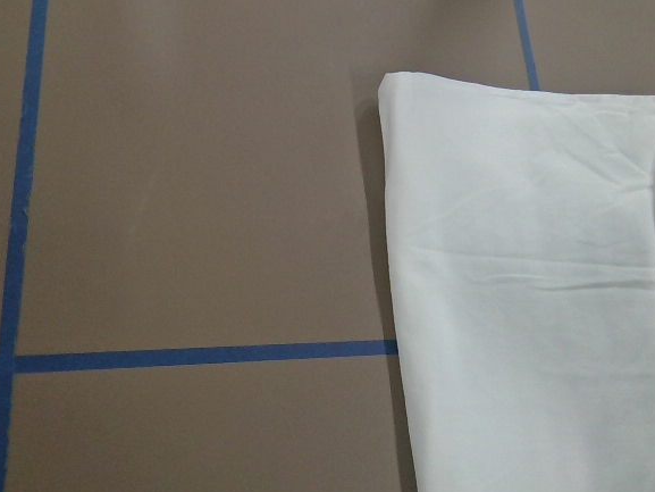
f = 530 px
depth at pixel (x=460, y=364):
36.7 cm
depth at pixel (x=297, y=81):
39.7 cm
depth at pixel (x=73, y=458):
29.1 cm
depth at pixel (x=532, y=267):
41.5 cm
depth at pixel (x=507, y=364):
37.9 cm
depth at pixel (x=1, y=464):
28.1 cm
